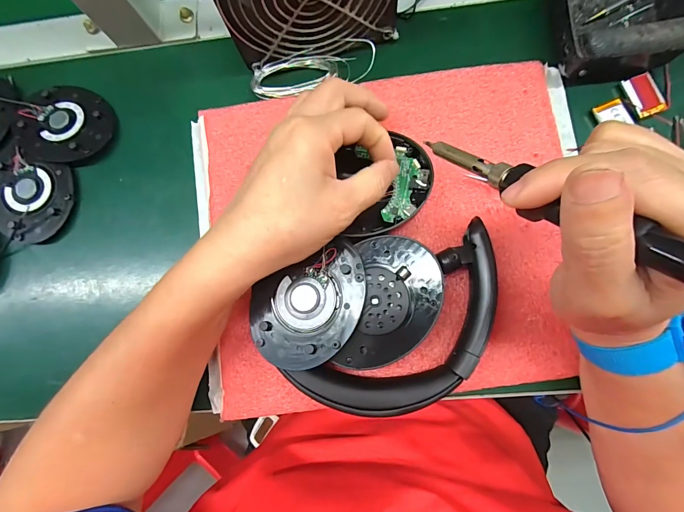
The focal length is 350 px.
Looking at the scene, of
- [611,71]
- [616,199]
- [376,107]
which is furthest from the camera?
[611,71]

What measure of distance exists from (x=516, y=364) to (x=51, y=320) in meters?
0.346

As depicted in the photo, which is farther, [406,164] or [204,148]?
[204,148]

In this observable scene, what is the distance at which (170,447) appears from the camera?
227 mm

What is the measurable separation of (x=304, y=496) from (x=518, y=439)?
0.242 meters

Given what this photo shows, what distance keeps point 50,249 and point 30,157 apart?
77mm

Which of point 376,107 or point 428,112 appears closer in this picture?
point 376,107

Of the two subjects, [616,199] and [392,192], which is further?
[392,192]

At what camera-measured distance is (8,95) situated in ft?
0.963

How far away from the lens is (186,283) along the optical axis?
0.583 feet

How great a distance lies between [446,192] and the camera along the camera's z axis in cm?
24.9

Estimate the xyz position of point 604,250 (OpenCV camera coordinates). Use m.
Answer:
(0.087, -0.002, 0.115)

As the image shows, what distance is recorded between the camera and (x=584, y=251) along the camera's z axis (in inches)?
4.64

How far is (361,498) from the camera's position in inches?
8.13

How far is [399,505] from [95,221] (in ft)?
0.981

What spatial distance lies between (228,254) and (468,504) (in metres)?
0.206

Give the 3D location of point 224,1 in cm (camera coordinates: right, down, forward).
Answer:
(-7.3, -15.8, 21.4)

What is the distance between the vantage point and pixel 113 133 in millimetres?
286

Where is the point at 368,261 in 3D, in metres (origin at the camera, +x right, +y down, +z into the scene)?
(0.017, 0.004, 0.218)

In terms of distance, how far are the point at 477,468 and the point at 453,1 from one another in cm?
37.3

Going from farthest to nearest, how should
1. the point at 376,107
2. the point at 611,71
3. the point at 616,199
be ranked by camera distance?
the point at 611,71 → the point at 376,107 → the point at 616,199

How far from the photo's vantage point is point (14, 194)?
10.78 inches

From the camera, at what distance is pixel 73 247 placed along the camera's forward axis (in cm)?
27.6
